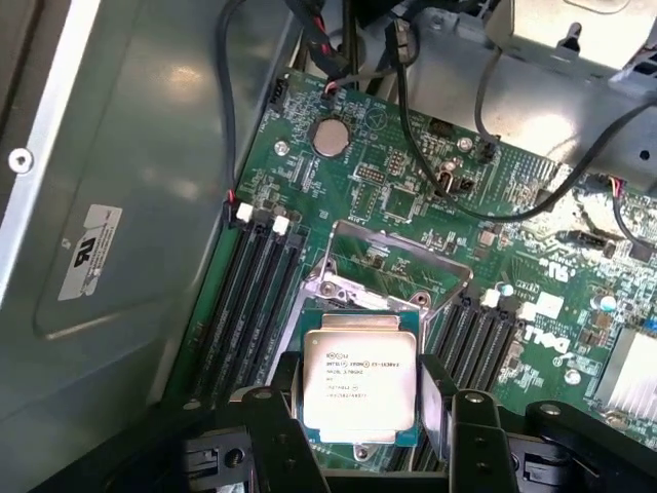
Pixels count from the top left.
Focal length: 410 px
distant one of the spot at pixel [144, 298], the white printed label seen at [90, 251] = the spot at pixel [144, 298]
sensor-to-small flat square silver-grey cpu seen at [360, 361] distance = 5.6 in
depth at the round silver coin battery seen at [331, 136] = 8.7 in
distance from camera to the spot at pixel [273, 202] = 9.0 in
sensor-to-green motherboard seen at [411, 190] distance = 8.8 in
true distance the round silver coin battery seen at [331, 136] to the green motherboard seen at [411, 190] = 2.1 in
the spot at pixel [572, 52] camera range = 5.5 in
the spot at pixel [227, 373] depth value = 9.1 in
